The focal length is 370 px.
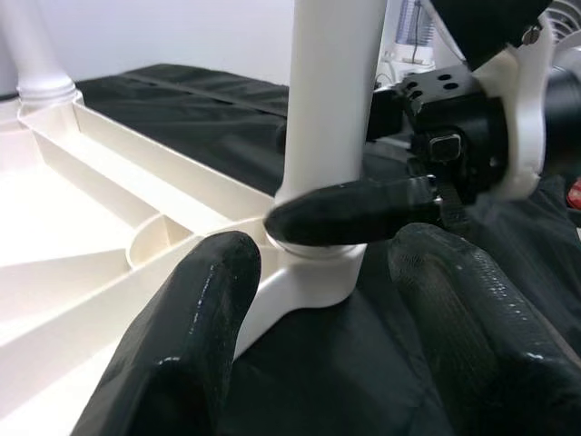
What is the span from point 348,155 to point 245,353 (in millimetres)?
101

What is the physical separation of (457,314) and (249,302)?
0.048 metres

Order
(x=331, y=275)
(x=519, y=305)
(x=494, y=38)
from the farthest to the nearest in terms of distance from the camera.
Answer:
(x=331, y=275) > (x=494, y=38) > (x=519, y=305)

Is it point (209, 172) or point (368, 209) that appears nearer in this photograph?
point (368, 209)

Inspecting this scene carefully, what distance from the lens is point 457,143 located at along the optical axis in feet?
0.480

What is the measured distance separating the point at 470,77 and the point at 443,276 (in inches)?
4.52

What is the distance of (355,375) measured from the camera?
160 mm

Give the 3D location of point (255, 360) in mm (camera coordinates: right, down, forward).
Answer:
(-18, 65, 166)

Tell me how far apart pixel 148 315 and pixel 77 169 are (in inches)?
10.41

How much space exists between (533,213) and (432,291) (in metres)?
0.248

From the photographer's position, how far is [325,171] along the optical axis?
0.526 ft

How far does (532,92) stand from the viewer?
13.0cm

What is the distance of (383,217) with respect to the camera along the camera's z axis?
0.140 meters

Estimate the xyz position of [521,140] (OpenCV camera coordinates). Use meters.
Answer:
(0.085, -0.029, 0.137)

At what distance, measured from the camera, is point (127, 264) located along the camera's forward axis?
0.181 m

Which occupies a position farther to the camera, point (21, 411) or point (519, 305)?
point (21, 411)

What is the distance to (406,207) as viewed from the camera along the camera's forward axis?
139 millimetres

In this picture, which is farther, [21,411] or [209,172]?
[209,172]

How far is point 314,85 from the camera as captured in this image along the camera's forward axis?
14.5cm

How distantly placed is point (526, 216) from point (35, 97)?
0.457 m

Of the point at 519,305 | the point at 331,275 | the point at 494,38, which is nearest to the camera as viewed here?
the point at 519,305

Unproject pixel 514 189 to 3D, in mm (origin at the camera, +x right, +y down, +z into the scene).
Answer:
(89, -11, 149)

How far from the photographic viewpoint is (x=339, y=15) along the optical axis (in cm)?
13.4
